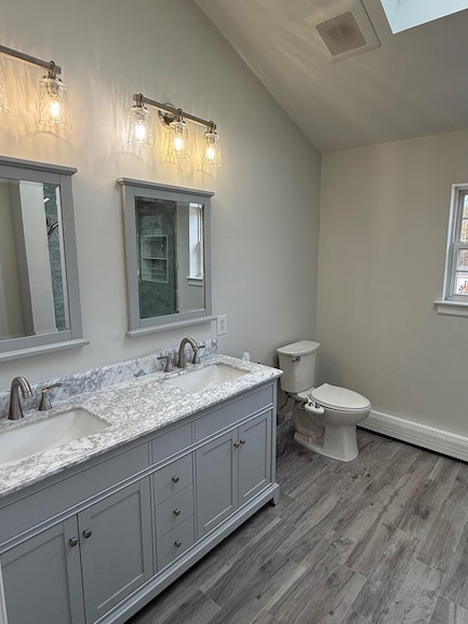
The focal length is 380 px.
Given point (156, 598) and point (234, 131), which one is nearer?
point (156, 598)

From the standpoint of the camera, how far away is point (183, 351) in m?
2.13

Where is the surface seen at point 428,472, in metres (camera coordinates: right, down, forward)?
(1.30, 1.07, 2.38)

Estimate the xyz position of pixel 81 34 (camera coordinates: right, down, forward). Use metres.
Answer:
(-0.62, -1.16, 1.64)

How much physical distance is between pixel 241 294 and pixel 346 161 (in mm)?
1365

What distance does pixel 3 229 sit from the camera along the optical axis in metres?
1.55

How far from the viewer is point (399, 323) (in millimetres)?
2685

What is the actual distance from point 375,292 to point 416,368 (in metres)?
0.64

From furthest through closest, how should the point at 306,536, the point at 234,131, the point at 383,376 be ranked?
the point at 383,376
the point at 234,131
the point at 306,536

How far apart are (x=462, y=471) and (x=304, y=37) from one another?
2.80 m

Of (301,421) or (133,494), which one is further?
(301,421)

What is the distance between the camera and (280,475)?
245cm

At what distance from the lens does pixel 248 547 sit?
1.86 m

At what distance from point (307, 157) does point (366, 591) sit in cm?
269

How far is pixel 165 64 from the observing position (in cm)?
191

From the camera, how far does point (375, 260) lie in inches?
108

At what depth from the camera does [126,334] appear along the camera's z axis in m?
1.94

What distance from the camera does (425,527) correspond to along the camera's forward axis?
75.2 inches

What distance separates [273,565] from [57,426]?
1.15 metres

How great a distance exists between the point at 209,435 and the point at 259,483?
0.56m

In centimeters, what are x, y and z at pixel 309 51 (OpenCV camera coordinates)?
(42, -142, 200)

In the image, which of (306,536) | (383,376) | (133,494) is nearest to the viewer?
(133,494)

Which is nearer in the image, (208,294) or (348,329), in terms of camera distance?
(208,294)
